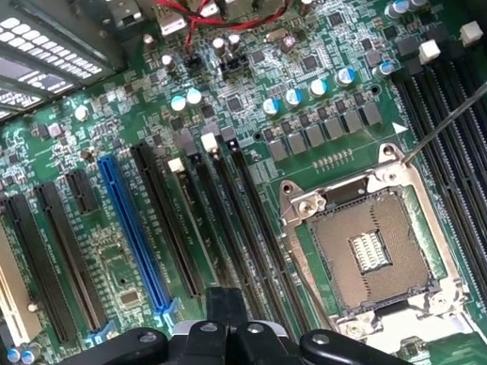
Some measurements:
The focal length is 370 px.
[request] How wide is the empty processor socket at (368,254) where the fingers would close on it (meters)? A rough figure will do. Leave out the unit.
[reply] 0.05
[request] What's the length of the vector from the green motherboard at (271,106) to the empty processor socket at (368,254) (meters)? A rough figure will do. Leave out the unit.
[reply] 0.10
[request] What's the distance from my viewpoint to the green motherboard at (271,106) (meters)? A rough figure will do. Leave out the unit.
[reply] 0.19
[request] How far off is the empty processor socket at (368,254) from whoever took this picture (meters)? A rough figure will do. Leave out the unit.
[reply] 0.20
